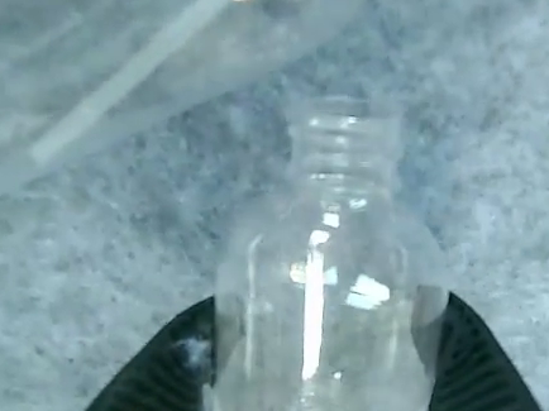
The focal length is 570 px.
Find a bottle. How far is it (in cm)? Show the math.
Location: (333, 277)
Edges: (216, 298), (444, 307)
Apparent size = √((444 - 216)² + (307 - 298)²) = 228 px
Physical size ≈ 4.6 cm
Depth = focal length · physical size / apparent size = 570 · 4.6 / 228 = 11.5 cm
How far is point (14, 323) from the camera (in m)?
0.14
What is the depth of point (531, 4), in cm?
9.8
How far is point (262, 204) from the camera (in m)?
0.11
